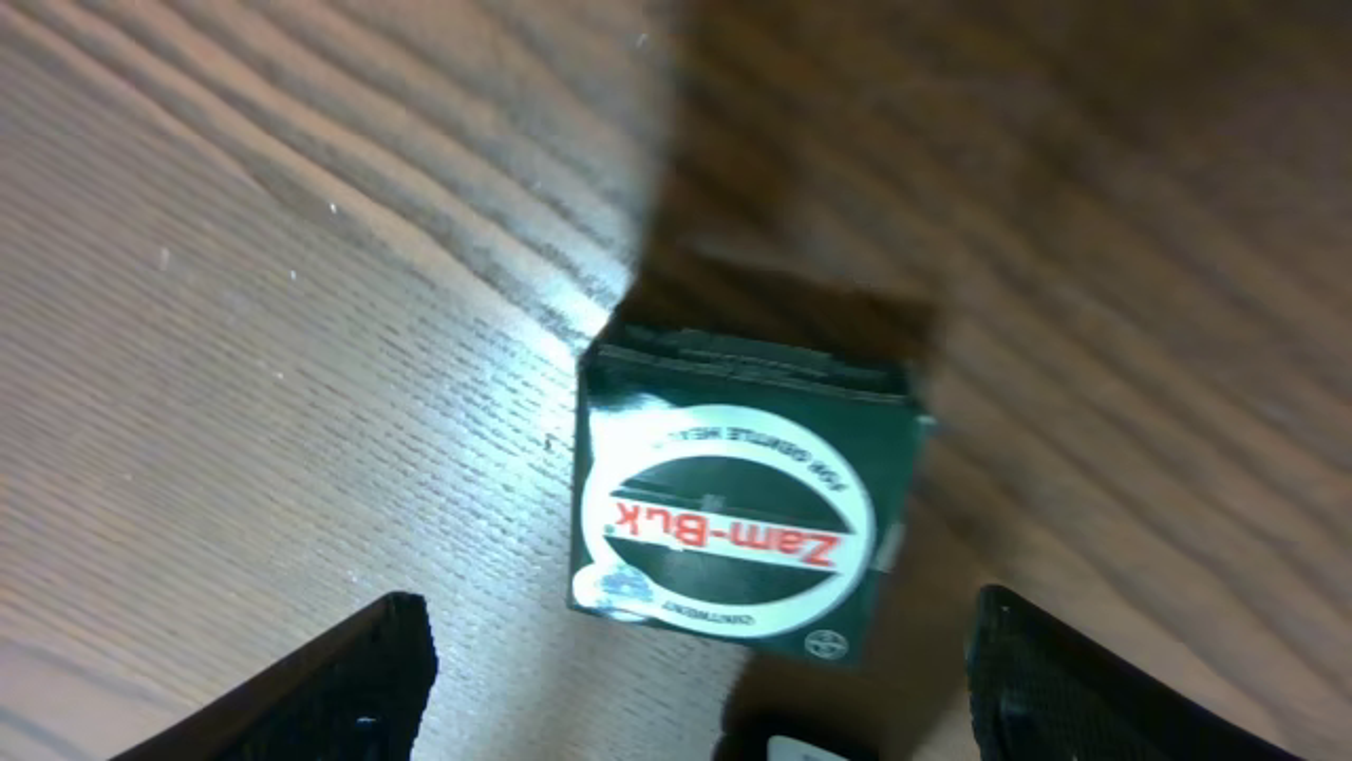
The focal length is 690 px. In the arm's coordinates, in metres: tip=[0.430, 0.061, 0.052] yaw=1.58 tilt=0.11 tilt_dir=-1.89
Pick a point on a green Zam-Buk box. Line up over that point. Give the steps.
Green Zam-Buk box: at (738, 508)
Going straight down, the gripper lands at: (696, 486)
Offset right in the picture ≈ 0.008 m
Offset up in the picture ≈ -0.004 m
Picture right, in the arm's axes = (cos(yaw), sin(yaw)) = (cos(1.58), sin(1.58)) = (-0.009, 1.000)
Picture up, in the arm's axes = (-sin(yaw), cos(yaw)) = (-1.000, -0.009)
Move = offset right × picture right + offset up × picture up = 0.008 × (-0.009, 1.000) + (-0.004) × (-1.000, -0.009) = (0.004, 0.008) m
Target = tip + move = (0.430, 0.061) + (0.004, 0.008) = (0.434, 0.069) m
Distance to move = √(0.004² + 0.008²) = 0.009 m
Lined up already (within 0.02 m)? 0.009 < 0.02, so yes
